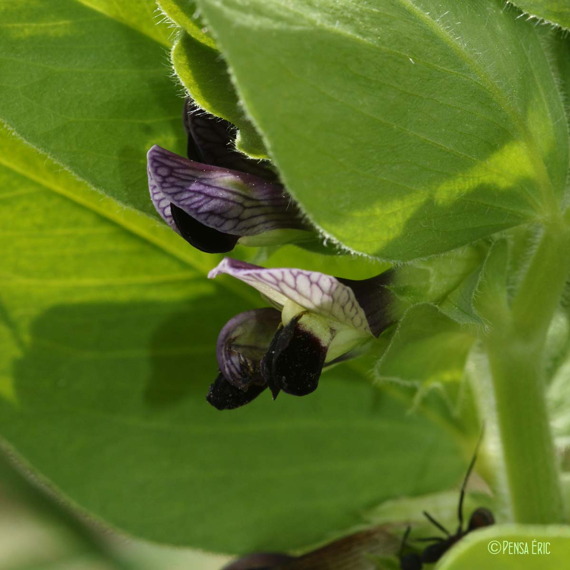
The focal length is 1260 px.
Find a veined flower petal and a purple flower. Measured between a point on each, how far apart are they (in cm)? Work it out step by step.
Veined flower petal: pixel (319, 293), depth ≈ 13.3 cm
Purple flower: pixel (294, 331), depth ≈ 13.5 cm
Offset in the image plane ≈ 0.5 cm
Depth offset = 13.5 − 13.3 = 0.2 cm
Straight-line distance = √(offset in the image plane² + depth offset²) = √(0.5² + 0.2²) = 0.5 cm
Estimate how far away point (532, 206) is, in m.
0.14
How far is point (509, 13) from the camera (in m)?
0.14
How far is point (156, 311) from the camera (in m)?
0.18
